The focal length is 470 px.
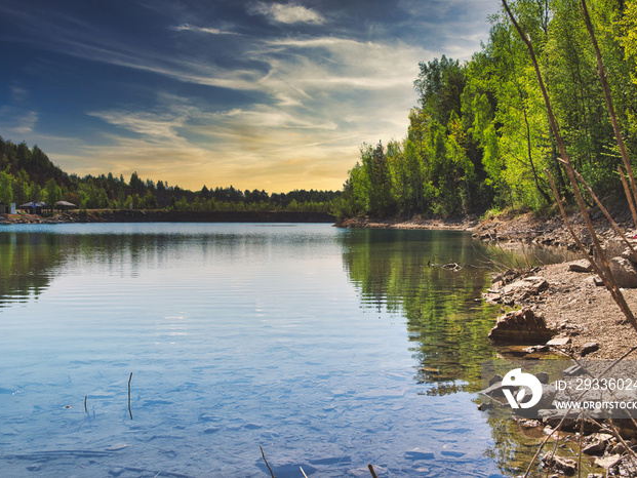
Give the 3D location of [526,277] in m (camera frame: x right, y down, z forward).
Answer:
(8.55, 1.58, 19.15)

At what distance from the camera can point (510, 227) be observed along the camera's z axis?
5229 cm

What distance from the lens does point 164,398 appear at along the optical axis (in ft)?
27.6

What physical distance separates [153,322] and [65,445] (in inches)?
323

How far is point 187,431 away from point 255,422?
1.05 metres

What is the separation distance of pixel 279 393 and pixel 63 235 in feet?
238

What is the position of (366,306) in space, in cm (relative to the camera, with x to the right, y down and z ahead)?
(179, 249, 1731)

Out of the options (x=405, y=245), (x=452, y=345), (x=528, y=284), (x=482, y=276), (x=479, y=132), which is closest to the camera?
(x=452, y=345)

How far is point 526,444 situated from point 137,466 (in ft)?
17.4

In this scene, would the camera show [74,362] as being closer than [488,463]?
No

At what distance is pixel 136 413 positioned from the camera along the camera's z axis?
7.80m

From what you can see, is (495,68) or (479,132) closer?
(495,68)

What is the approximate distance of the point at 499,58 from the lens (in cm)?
6435

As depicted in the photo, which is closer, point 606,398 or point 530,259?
point 606,398

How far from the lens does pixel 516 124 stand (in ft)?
152

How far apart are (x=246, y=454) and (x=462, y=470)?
9.45 feet

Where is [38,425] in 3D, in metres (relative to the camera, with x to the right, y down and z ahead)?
(-4.44, 2.95, 7.40)

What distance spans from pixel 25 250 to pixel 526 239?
44.9 m

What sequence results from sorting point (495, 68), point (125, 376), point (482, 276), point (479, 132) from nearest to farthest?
1. point (125, 376)
2. point (482, 276)
3. point (495, 68)
4. point (479, 132)

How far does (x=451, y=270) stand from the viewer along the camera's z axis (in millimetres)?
25883

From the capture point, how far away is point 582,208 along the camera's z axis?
62.2 inches

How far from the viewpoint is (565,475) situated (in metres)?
5.45

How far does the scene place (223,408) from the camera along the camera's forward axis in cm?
795
